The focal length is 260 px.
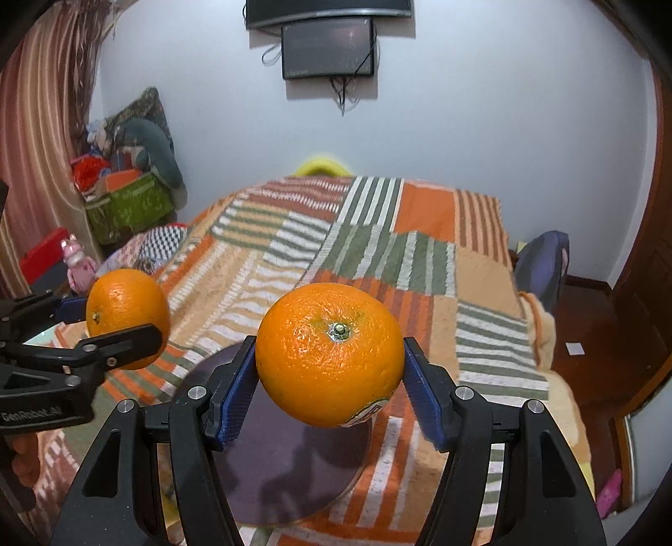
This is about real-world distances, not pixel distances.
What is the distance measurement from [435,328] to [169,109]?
64.68 inches

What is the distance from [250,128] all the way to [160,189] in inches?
26.27

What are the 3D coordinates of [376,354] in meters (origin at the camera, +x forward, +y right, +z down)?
(0.090, 0.017, 0.027)

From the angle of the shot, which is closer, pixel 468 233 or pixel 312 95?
pixel 468 233

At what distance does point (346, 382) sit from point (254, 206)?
0.43 meters

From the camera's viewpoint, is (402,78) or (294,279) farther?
(402,78)

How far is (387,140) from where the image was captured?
1.02 m

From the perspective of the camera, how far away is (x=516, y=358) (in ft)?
0.81

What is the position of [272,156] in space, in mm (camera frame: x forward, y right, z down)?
(1170, -279, -602)

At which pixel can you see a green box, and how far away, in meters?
(126, 208), 1.031 meters

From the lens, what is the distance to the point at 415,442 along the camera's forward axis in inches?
7.21

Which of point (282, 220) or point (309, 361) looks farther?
point (282, 220)

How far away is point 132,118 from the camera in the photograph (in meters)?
0.95

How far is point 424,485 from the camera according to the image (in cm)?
14.9

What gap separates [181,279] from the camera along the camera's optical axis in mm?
339

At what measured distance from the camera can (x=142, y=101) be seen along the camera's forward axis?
92.6 centimetres

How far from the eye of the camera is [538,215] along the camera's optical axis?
1013 millimetres

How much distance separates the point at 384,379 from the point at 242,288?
1.018 feet
